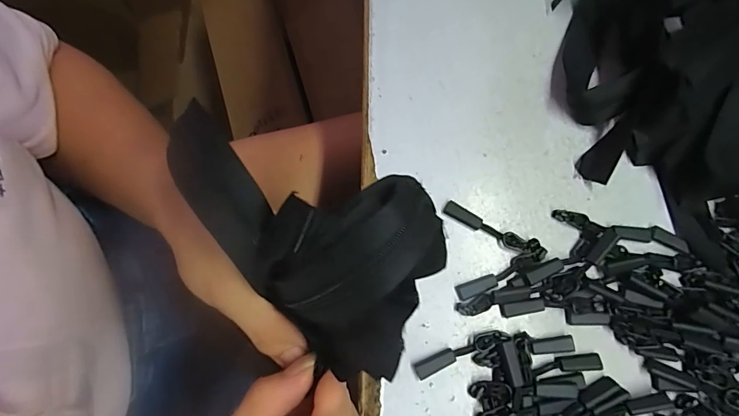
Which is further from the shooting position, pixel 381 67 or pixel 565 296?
pixel 381 67

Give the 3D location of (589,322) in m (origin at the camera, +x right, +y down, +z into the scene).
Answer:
(0.130, 0.067, 0.240)

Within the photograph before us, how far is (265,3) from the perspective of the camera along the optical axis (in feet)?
3.022

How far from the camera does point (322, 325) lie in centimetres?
17.8

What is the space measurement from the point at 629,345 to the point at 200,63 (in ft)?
3.551

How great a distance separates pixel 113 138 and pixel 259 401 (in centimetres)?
17.4

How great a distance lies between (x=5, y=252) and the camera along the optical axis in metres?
0.175

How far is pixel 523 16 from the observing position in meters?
0.286

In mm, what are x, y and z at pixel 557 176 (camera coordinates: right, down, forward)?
(122, -20, 264)

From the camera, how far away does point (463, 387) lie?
232 mm

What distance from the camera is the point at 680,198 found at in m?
0.255

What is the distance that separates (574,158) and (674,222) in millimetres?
72

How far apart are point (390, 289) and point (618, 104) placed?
20.5 centimetres

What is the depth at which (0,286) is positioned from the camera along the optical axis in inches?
6.83

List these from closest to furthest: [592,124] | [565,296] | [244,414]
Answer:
1. [244,414]
2. [565,296]
3. [592,124]

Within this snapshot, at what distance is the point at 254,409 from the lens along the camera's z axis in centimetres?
17.3

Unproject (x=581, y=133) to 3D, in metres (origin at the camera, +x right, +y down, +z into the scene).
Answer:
(0.141, -0.050, 0.271)

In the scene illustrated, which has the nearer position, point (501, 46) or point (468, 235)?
point (468, 235)

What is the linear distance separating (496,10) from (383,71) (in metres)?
0.089

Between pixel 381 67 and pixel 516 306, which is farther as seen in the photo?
pixel 381 67

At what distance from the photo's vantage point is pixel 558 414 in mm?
223

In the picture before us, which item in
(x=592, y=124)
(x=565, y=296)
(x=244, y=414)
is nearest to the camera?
(x=244, y=414)

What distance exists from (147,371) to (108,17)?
94.1 centimetres
